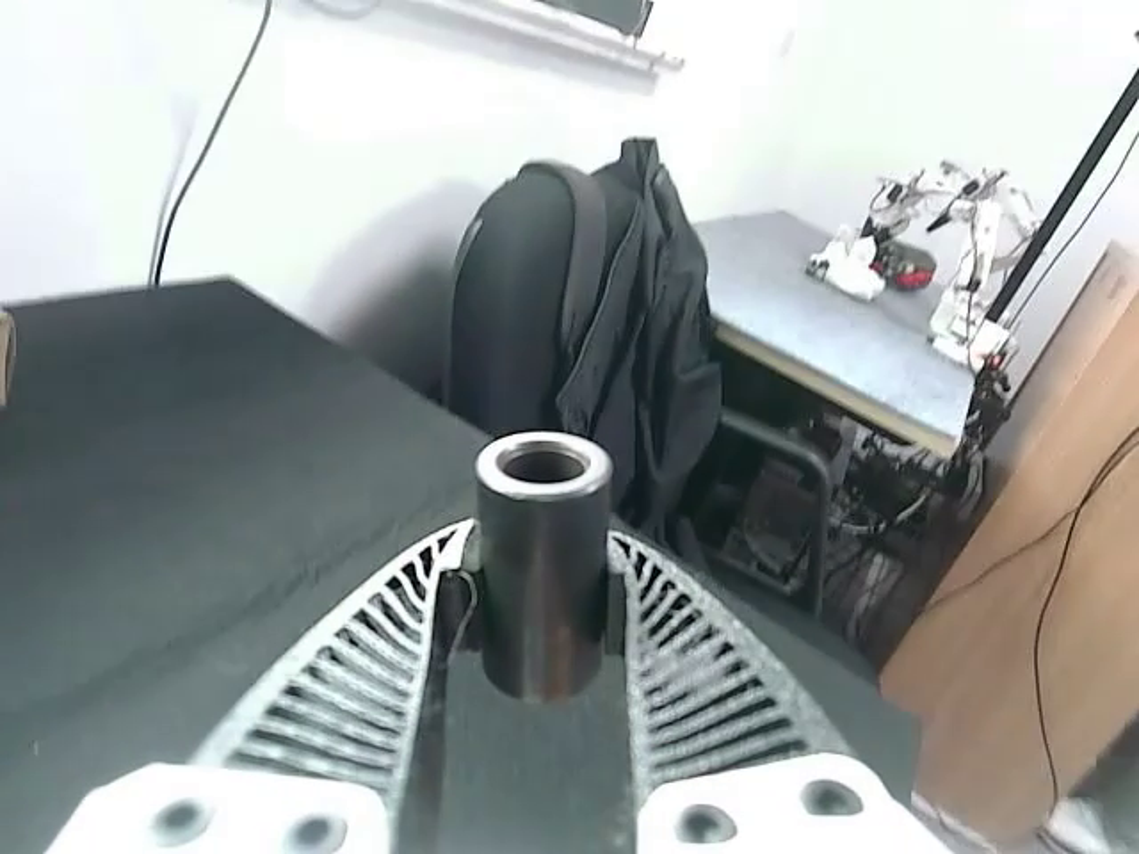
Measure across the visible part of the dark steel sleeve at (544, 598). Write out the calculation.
True size ≈ 4.1 cm
Edge pixels: (544, 433), (544, 700)
Size in pixels = 700 - 433 = 267 px
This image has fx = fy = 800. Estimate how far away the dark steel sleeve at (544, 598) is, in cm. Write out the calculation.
Distance from the camera = focal length × true size / size in pixels = 800 × 4.1 / 267 = 12.3 cm
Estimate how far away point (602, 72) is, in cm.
105.2
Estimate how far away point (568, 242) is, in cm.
84.8
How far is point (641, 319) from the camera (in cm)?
99.7
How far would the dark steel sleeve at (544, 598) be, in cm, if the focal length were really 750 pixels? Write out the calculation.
Distance from the camera = focal length × true size / size in pixels = 750 × 4.1 / 267 = 11.5 cm
